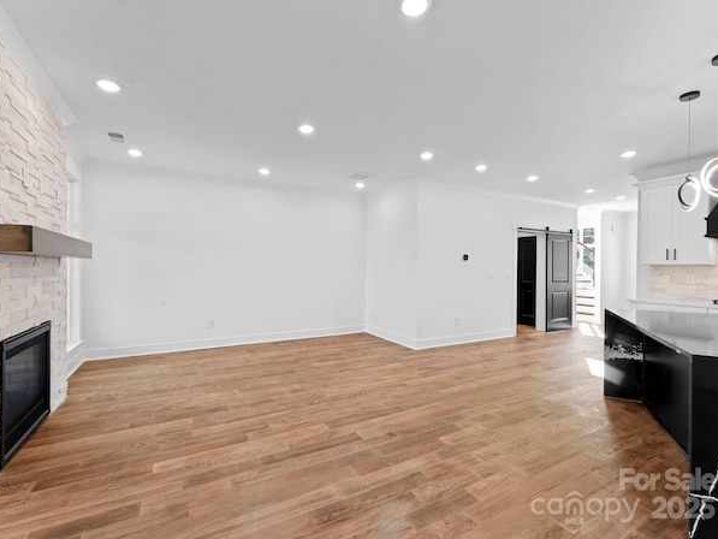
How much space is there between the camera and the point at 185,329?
530cm

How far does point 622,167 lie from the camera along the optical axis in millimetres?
4854

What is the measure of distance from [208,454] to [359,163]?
3782 mm

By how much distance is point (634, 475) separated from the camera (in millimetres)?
2151

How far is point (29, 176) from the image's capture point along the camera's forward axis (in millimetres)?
2580

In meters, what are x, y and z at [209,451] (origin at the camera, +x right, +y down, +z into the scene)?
(-1.05, 1.29, 2.42)

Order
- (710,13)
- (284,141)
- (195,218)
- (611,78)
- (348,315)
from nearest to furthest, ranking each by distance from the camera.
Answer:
(710,13)
(611,78)
(284,141)
(195,218)
(348,315)

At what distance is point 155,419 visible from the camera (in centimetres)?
292

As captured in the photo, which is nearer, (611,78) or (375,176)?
(611,78)

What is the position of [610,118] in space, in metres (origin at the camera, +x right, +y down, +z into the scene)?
(2.40, -1.44, 3.27)

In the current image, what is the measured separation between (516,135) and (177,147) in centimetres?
393

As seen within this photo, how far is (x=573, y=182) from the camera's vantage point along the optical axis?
18.4ft

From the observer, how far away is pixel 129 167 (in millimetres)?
4901

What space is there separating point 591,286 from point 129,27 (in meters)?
10.2

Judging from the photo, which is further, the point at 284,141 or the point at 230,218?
the point at 230,218

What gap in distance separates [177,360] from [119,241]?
6.25ft

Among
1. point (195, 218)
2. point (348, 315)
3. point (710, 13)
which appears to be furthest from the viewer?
point (348, 315)

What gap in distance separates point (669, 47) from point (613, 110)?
926 mm

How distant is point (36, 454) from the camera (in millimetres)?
2373

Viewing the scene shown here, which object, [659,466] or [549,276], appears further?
[549,276]

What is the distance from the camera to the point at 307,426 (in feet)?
9.21

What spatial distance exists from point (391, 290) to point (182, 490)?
4.51m

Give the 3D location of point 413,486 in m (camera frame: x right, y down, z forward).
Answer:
(0.32, 1.28, 2.02)
